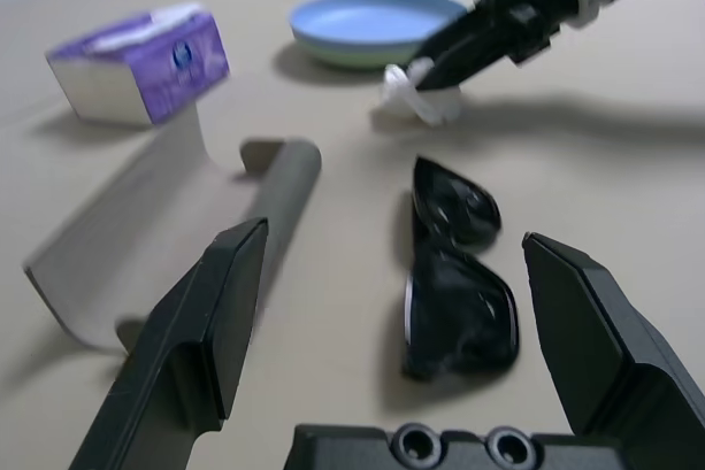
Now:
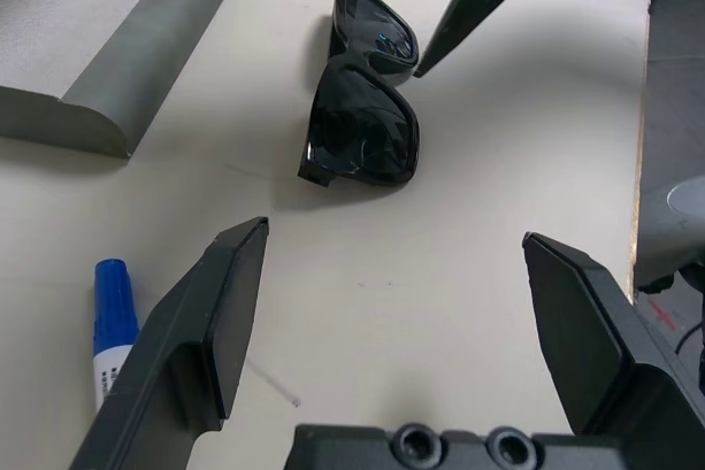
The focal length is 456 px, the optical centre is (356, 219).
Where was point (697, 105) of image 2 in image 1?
out of view
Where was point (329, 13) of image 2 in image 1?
[409, 189]
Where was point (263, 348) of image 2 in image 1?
out of view
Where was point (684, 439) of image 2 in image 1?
on the gripper
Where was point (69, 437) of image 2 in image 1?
out of view
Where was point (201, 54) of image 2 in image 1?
[298, 249]
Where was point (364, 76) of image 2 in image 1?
[450, 257]
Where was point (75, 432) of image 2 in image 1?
out of view
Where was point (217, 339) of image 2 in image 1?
on the gripper
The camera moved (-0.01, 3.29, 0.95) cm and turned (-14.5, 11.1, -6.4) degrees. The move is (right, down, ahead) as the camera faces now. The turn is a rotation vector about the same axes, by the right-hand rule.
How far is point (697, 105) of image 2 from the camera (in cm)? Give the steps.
In image 1: out of view, so can't triangulate
Depth ≈ 140.1 cm
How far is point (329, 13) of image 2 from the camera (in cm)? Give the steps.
In image 1: (409, 189)
Lens distortion: small
Corrected for the turn = (409, 189) rotated by (14.5, -11.1, 6.4) degrees = (330, 70)
Shift in y = 70 − 13 = 57 px
Pixels from centre = 70 − 219 = -149 px
Depth = (focal length × move down − pixels from centre × move ahead) ÷ shift = (456 × 3.29 − (-149) × 0.95) ÷ 57 = (1500.24 − (-141.55)) ÷ 57 = 1641.79 ÷ 57 = 28.8 cm
